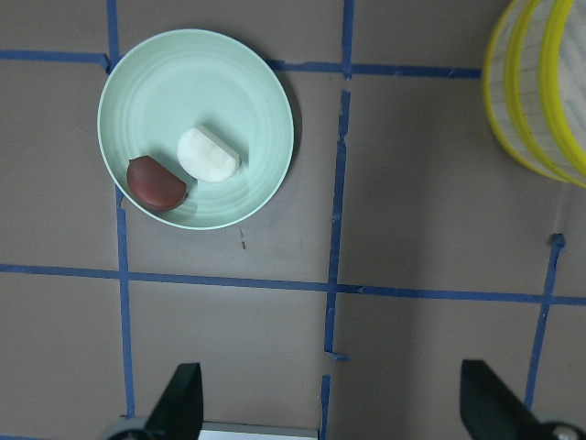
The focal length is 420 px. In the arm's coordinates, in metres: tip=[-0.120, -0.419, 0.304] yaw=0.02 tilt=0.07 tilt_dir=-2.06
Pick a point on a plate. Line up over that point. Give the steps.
Plate: at (186, 78)
Going straight down, the gripper lands at: (317, 225)
Gap right in the picture ≈ -0.133 m
Gap up in the picture ≈ 0.158 m
Picture right, in the arm's axes = (cos(yaw), sin(yaw)) = (cos(0.02), sin(0.02)) = (1.000, 0.020)
Picture up, in the arm's axes = (-sin(yaw), cos(yaw)) = (-0.020, 1.000)
Move = gap right × picture right + gap up × picture up = -0.133 × (1.000, 0.020) + 0.158 × (-0.020, 1.000) = (-0.136, 0.155) m
Goal = tip + move = (-0.120, -0.419) + (-0.136, 0.155) = (-0.256, -0.264) m
Distance to move = √((-0.136)² + 0.155²) = 0.206 m
Lined up already (within 0.02 m)? 0.206 ≥ 0.02, so no
